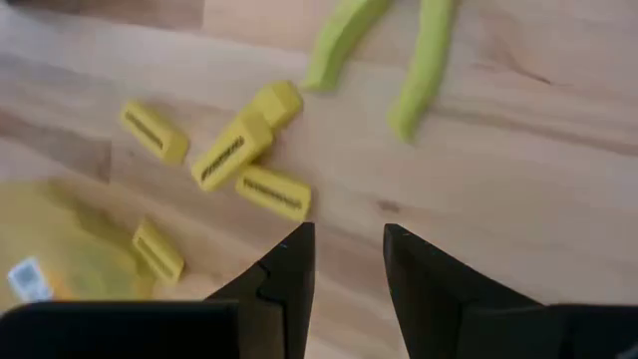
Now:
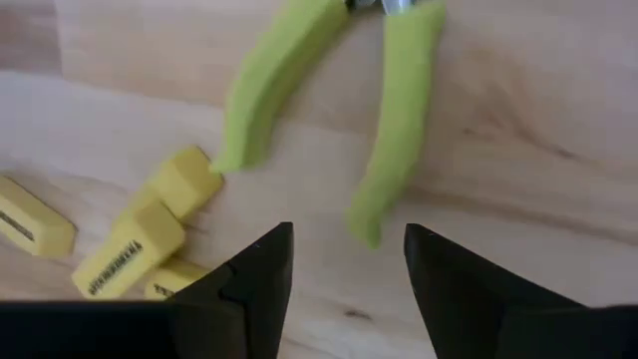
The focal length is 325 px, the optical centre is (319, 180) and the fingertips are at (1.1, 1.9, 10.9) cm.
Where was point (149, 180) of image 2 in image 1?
[252, 99]
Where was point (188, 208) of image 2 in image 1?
[278, 118]
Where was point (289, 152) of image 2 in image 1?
[353, 82]
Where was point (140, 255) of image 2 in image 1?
[241, 147]
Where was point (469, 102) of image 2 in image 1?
[478, 45]
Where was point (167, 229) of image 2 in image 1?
[262, 133]
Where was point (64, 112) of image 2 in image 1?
[197, 57]
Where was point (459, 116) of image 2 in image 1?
[470, 54]
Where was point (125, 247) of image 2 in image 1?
[232, 142]
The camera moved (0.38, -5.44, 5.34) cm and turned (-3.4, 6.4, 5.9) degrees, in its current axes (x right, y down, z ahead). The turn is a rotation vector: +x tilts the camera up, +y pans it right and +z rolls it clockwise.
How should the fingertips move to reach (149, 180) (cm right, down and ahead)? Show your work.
In image 1: (252, 99)
Lens distortion: small
Corrected for the turn = (252, 99) rotated by (3.4, -6.4, -5.9) degrees = (202, 85)
Shift in y = 85 − 180 = -95 px
Pixels from centre = 85 − 180 = -95 px
Depth = (focal length × move down − pixels from centre × move ahead) / shift = (325 × (-5.44) − (-95) × 5.34) / (-95) = (-1768 − (-507.3)) / (-95) = -1260.7 / (-95) = 13.3 cm
Right of the camera = (x − centre x) × depth / focal length = (149 − 319) × 13.3 / 325 = -7.0 cm
Down from the camera = (y − centre y) × depth / focal length = (180 − 180) × 13.3 / 325 = 0.0 cm
Offset = (right, down, depth) − fingertips = (-7.0, 0.0, 13.3) − (1.1, 1.9, 10.9) = (-8.1, -1.9, 2.4) cm
Between the fingers? no
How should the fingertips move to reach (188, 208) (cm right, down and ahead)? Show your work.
In image 1: (278, 118)
Lens distortion: small
Corrected for the turn = (278, 118) rotated by (3.4, -6.4, -5.9) degrees = (232, 103)
Shift in y = 103 − 208 = -105 px
Pixels from centre = 103 − 180 = -77 px
Depth = (focal length × move down − pixels from centre × move ahead) / shift = (325 × (-5.44) − (-77) × 5.34) / (-105) = (-1768 − (-411.18)) / (-105) = -1356.82 / (-105) = 12.9 cm
Right of the camera = (x − centre x) × depth / focal length = (188 − 319) × 12.9 / 325 = -5.2 cm
Down from the camera = (y − centre y) × depth / focal length = (208 − 180) × 12.9 / 325 = 1.1 cm
Offset = (right, down, depth) − fingertips = (-5.2, 1.1, 12.9) − (1.1, 1.9, 10.9) = (-6.3, -0.8, 2.0) cm
Between the fingers? no
